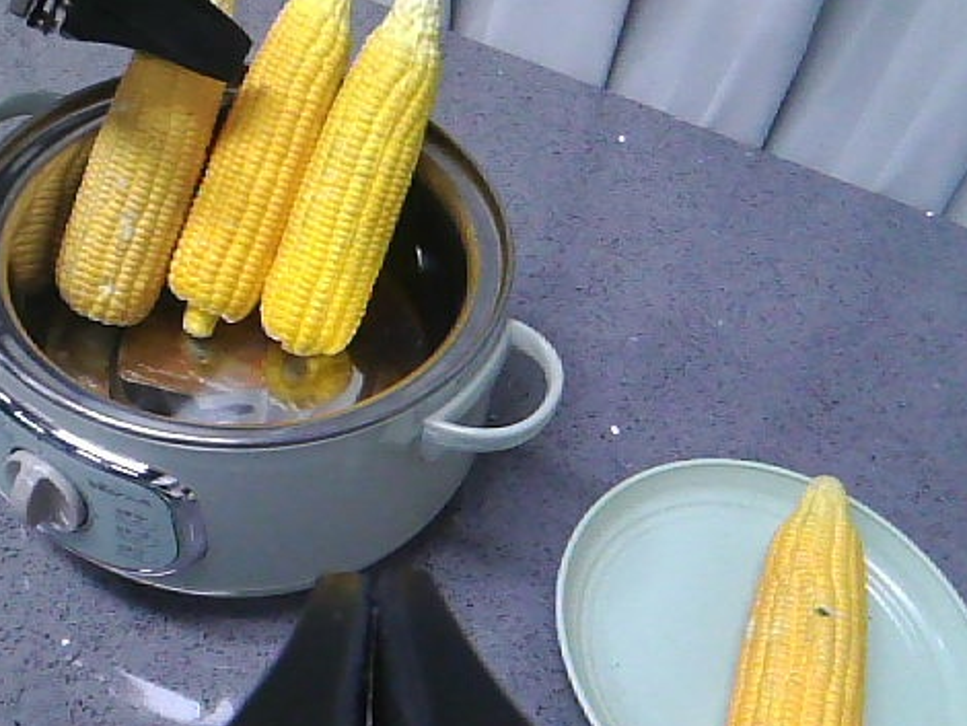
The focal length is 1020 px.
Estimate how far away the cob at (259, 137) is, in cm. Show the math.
True size ~ 3.9 cm
Opposite edges: (226, 124), (306, 155)
Apparent size = sqrt((306 - 226)**2 + (155 - 124)**2) = 86 px
Distance from the camera = focal length * true size / apparent size = 1020 * 3.9 / 86 = 46.3 cm
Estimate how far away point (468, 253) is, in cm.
45.6
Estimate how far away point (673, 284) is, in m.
0.643
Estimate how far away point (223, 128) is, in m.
0.474
